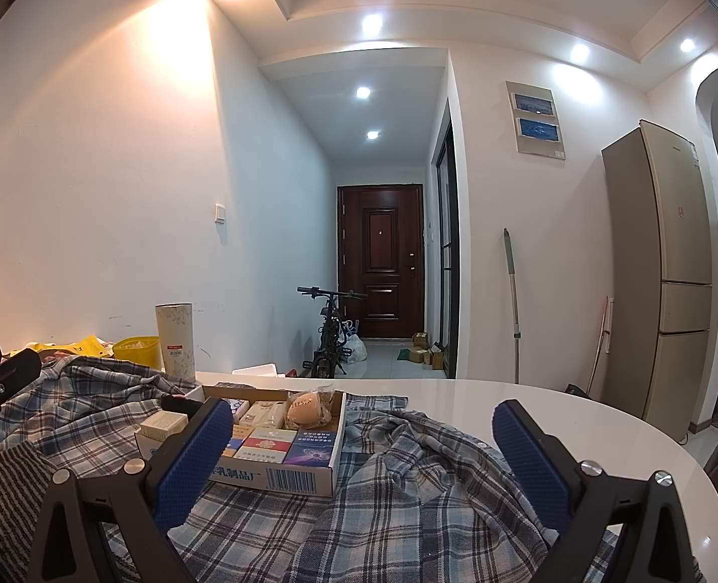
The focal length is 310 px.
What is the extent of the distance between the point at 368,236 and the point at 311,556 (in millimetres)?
4261

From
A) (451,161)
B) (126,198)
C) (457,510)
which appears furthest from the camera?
(451,161)

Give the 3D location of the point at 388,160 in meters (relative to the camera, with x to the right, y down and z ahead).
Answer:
(0.392, -1.770, 3.897)

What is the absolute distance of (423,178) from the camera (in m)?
4.11

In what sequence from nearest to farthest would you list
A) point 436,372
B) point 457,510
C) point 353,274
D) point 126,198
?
point 457,510 < point 126,198 < point 436,372 < point 353,274

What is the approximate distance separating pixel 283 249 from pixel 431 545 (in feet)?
7.66

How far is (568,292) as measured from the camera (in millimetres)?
1439

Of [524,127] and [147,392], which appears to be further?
[524,127]

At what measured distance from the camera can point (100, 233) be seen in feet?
2.33

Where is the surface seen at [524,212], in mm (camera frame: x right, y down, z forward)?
(887, -437, 1462)

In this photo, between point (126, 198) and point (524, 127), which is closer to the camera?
point (126, 198)

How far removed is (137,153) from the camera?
82.4 centimetres

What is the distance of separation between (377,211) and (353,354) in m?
2.19

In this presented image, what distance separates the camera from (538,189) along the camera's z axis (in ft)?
4.73

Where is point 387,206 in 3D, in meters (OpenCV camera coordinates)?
(0.407, -1.211, 4.260)

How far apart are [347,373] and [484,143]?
91.57 inches

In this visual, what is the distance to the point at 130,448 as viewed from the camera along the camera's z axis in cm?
28.6

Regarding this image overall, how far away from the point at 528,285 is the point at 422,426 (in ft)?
4.61

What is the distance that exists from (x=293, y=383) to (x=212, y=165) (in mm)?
1255

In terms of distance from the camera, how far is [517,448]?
0.252ft

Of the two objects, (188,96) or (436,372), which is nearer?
(188,96)

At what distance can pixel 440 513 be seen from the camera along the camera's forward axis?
0.21 m

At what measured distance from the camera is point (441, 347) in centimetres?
307.6
